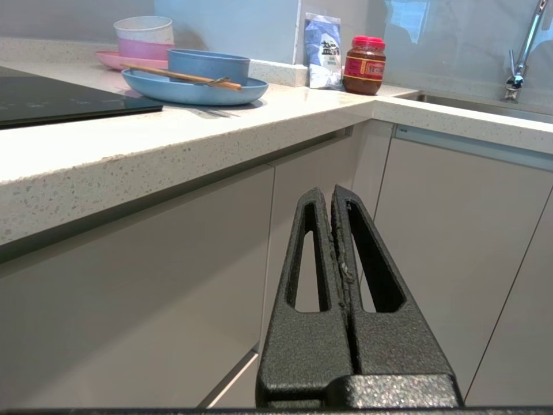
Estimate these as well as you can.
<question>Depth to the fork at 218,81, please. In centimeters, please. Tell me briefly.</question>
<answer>Seen from the camera, the fork at 218,81 lies at a depth of 46.2 cm.</answer>
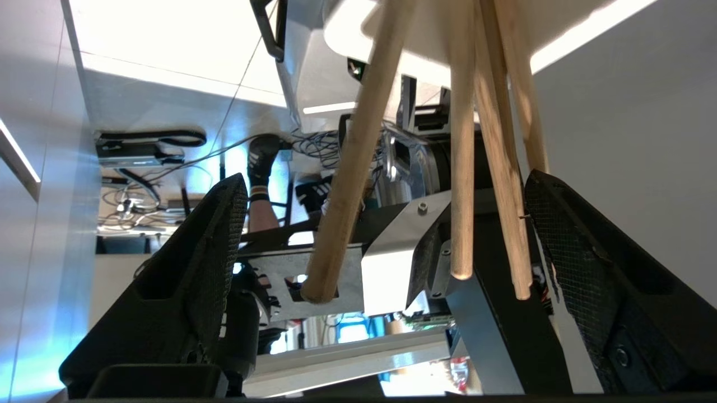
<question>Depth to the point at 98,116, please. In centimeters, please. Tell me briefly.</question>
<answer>Seen from the camera, the point at 98,116 lies at a depth of 105.8 cm.</answer>
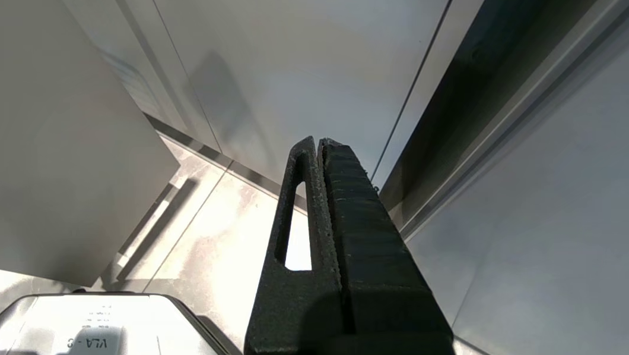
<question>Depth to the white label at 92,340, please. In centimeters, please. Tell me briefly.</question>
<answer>Seen from the camera, the white label at 92,340 lies at a depth of 56.3 cm.</answer>
